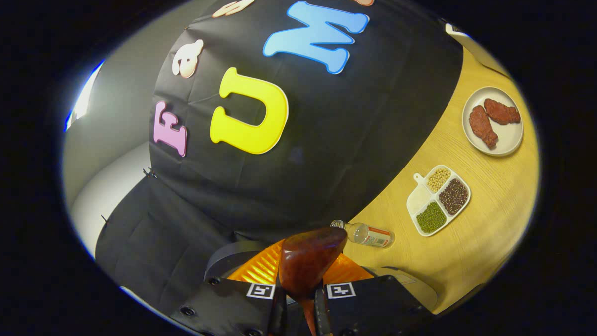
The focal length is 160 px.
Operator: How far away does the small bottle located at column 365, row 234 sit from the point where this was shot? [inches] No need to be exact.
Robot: Approximately 13 inches.
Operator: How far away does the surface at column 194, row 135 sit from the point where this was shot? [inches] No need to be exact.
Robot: Approximately 24 inches.
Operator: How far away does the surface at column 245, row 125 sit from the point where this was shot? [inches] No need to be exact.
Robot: Approximately 21 inches.
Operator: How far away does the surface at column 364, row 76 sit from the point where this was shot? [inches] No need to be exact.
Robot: Approximately 15 inches.
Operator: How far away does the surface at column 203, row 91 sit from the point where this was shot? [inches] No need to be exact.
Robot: Approximately 20 inches.
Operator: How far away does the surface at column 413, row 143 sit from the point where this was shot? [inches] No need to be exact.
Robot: Approximately 18 inches.
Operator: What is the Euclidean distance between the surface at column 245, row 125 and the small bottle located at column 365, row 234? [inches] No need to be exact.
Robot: Approximately 21 inches.
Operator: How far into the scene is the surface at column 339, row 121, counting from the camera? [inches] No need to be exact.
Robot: Approximately 19 inches.
